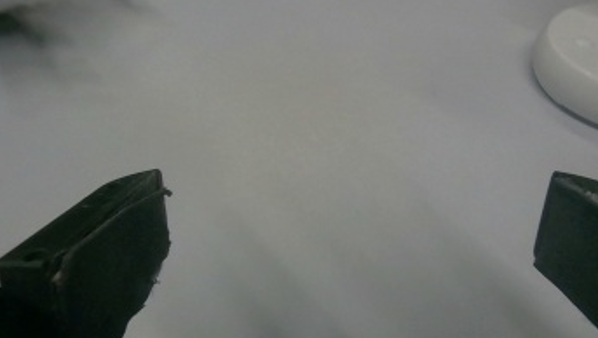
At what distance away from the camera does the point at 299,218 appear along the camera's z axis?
0.626ft

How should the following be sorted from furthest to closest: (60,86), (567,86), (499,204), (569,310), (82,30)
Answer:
(82,30), (60,86), (567,86), (499,204), (569,310)

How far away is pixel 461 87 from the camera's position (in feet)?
0.815

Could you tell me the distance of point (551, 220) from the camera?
8.0 centimetres

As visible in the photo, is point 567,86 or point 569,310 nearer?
point 569,310

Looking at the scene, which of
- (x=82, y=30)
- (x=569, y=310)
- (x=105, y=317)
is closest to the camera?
(x=105, y=317)

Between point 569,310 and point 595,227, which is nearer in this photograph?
point 595,227

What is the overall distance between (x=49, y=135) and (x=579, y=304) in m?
0.279

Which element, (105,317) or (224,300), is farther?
(224,300)

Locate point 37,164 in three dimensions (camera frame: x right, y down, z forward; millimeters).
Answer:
(-154, -3, 228)

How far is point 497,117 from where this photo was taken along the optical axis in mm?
228

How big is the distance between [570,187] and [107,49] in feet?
1.085

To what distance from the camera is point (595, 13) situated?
24.5cm

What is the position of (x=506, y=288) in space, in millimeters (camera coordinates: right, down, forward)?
(89, 51, 159)

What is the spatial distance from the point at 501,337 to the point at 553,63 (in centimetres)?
16.9

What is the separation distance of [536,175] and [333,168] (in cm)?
10.8

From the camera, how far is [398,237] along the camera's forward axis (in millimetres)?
179

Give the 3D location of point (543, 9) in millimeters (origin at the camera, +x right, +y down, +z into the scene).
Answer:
(206, -135, 309)

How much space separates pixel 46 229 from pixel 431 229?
0.159m

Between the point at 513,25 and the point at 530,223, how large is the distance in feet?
0.636

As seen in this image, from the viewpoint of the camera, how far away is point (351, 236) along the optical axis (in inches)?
7.17

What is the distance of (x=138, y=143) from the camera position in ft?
0.769

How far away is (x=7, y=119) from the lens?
25.8 cm
